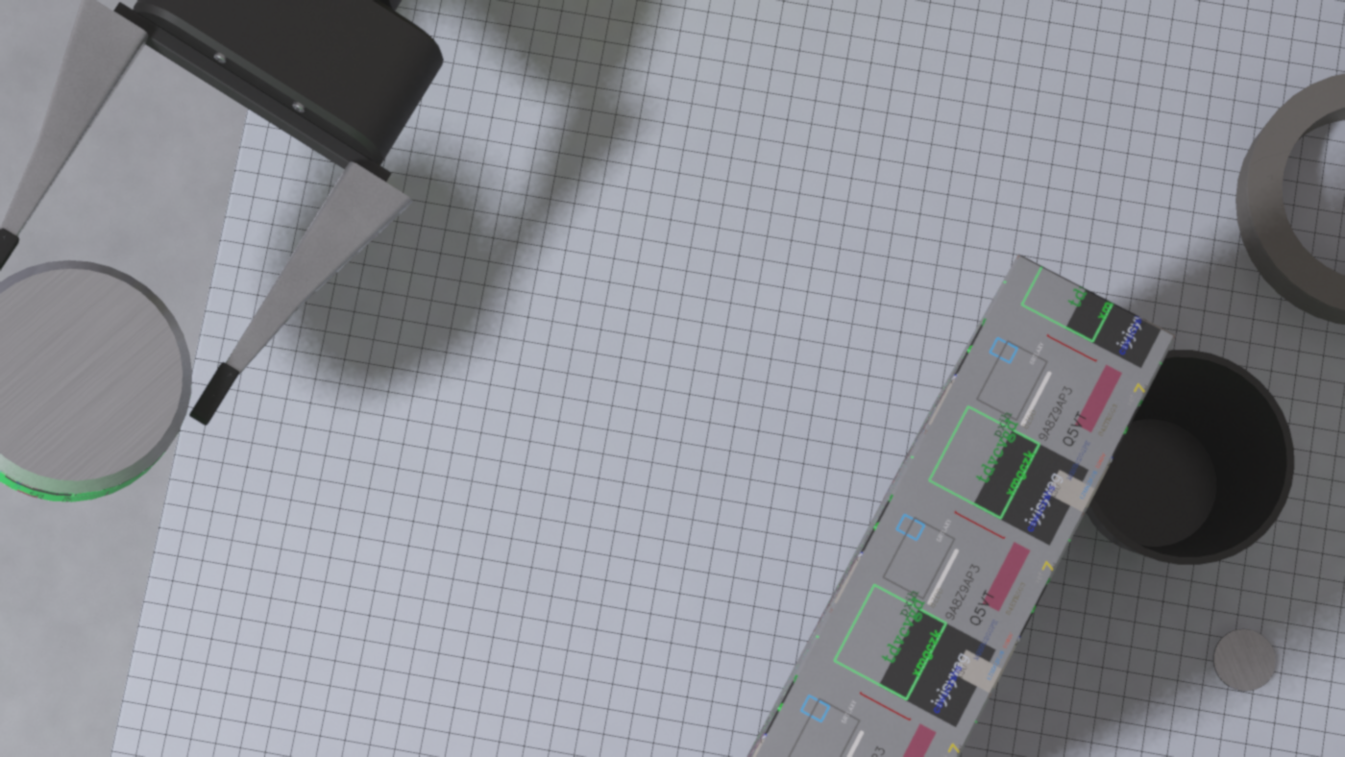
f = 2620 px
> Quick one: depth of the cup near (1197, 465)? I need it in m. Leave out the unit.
1.089
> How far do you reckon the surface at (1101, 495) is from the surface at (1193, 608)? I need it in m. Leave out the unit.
0.060
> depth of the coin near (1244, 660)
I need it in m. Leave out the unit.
1.076
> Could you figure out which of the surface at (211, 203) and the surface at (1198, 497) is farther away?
surface at (211, 203)
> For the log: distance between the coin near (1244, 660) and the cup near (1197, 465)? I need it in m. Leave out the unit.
0.082
